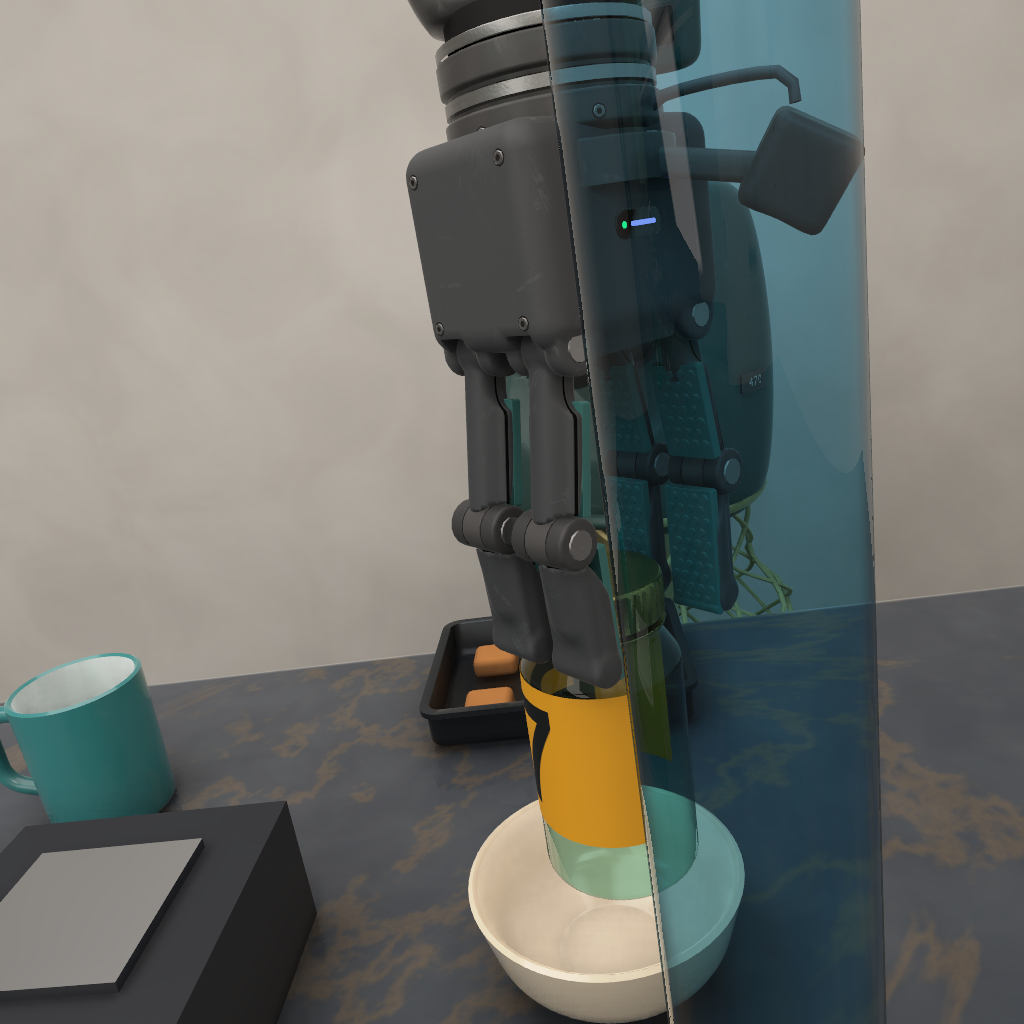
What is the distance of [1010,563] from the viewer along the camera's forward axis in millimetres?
2026

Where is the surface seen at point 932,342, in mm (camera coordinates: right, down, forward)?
(951, -383, 1880)

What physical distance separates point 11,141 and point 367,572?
4.143ft

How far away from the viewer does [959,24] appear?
1689 millimetres

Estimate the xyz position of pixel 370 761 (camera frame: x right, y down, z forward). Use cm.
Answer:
(-9.6, 16.9, 56.5)

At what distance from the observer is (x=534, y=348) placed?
9.12 inches

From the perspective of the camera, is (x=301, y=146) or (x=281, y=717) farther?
(x=301, y=146)

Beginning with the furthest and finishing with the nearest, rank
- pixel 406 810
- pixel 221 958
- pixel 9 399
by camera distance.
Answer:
pixel 9 399
pixel 406 810
pixel 221 958

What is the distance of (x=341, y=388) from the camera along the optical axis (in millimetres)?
1984

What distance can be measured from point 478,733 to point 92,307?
1.812 metres

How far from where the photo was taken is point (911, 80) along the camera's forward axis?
1.724 metres

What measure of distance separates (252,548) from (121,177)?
90.7 centimetres

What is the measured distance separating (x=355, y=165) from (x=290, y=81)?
21.3 centimetres

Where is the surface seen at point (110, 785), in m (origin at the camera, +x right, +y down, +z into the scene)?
(-0.248, 0.169, 0.514)

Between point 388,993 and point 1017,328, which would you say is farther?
point 1017,328

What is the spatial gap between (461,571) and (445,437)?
34.8 cm

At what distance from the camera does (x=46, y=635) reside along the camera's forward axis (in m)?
2.230

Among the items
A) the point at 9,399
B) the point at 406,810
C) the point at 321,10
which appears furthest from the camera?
the point at 9,399

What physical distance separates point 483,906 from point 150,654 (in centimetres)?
211.0

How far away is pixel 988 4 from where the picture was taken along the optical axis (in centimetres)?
167.6

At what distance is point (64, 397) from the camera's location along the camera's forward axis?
2.027 metres

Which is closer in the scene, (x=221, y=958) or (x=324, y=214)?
(x=221, y=958)

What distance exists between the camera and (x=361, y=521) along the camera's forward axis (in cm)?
208.3
